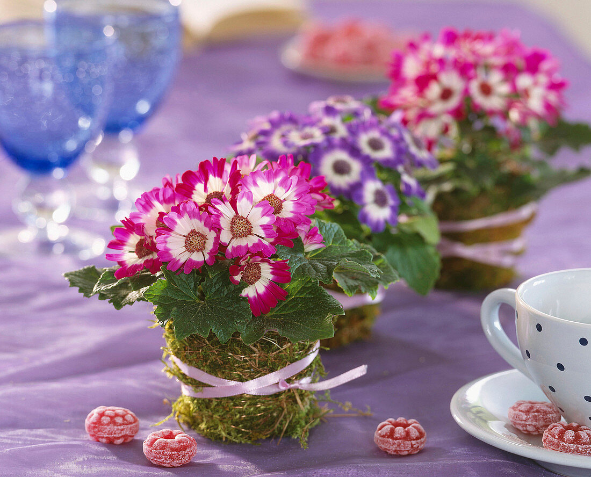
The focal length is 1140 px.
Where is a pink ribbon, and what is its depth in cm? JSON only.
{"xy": [262, 382], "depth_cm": 52.7}
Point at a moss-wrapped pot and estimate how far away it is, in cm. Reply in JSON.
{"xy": [244, 406], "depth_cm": 53.3}
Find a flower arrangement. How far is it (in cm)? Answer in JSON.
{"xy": [237, 290], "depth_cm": 50.9}
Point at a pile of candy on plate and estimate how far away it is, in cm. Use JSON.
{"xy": [348, 45], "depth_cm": 124.8}
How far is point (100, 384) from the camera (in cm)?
60.5
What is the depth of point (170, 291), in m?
0.508
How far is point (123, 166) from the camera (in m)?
0.918
